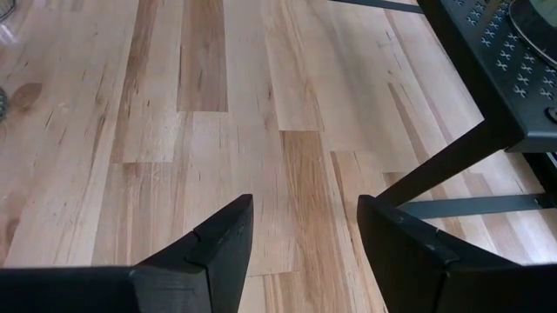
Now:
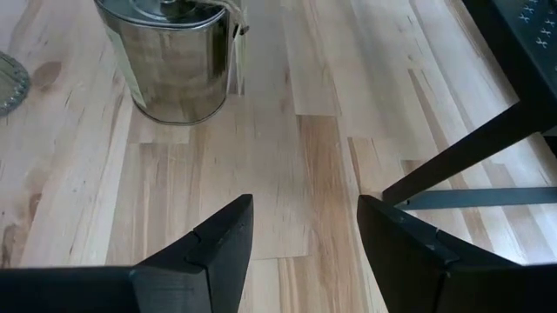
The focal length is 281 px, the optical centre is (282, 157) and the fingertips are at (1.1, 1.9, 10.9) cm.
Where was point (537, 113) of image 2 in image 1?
[505, 128]
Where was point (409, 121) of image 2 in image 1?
[390, 134]
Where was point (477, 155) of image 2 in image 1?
[457, 165]
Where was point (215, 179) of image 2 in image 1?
[199, 197]
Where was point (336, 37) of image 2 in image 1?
[317, 53]
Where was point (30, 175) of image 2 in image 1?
[8, 199]
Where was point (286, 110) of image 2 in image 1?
[270, 126]
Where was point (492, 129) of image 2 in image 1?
[467, 142]
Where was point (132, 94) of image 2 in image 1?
[115, 114]
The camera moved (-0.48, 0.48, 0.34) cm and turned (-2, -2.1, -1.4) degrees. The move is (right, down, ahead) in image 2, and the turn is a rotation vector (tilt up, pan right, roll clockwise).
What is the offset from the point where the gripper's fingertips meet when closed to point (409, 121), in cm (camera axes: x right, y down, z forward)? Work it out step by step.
Match in image 1: (390, 134)
Lens distortion: small
Without the rotation = (390, 134) rotated by (2, 2.1, 1.4) degrees = (403, 126)
Shift in x = 403 - 409 = -6 px, too small to triangulate
Estimated depth: about 27.4 cm
Right of the camera = (x - centre x) * depth / focal length = (409 - 282) * 27.4 / 281 = 12.4 cm
Down from the camera = (y - centre y) * depth / focal length = (121 - 157) * 27.4 / 281 = -3.5 cm
From the fingertips = (right, down, depth) - fingertips = (12.4, -3.5, 27.4) - (1.1, 1.9, 10.9) = (11.3, -5.4, 16.5) cm
Is that point where the fingertips would close? no
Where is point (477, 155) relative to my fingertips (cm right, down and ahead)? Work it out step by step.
Match in image 1: (457, 165)
Lens distortion: small
Without the rotation = (457, 165) rotated by (2, 2.1, 1.4) degrees = (471, 160)
Shift in x = 471 - 477 = -6 px, too small to triangulate
Estimated depth: about 14.1 cm
Right of the camera = (x - centre x) * depth / focal length = (477 - 282) * 14.1 / 281 = 9.8 cm
Down from the camera = (y - centre y) * depth / focal length = (155 - 157) * 14.1 / 281 = -0.1 cm
From the fingertips = (right, down, depth) - fingertips = (9.8, -0.1, 14.1) - (1.1, 1.9, 10.9) = (8.7, -2.0, 3.2) cm
Is that point where the fingertips would close? no
